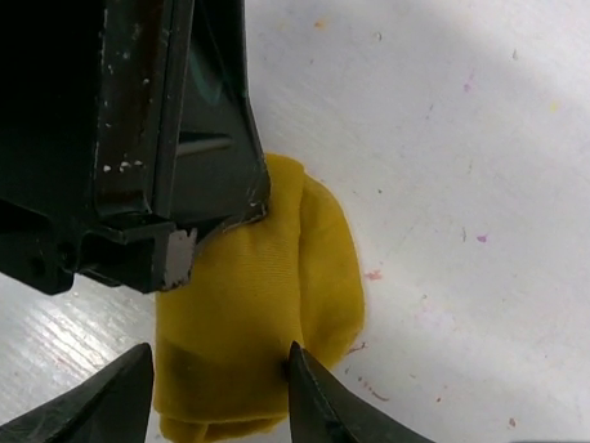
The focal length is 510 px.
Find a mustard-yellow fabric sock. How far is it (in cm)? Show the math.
Location: (275, 282)
Endpoints: (164, 434), (341, 210)
Apparent span = √((341 − 164)² + (434 − 210)²) = 285 px
Real span ≈ 9.7 cm
Distance from the camera = focal length × real span / apparent span = 510 × 9.7 / 285 = 17.4 cm
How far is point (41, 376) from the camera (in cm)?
18.4
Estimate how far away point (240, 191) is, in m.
0.140
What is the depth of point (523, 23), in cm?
18.1
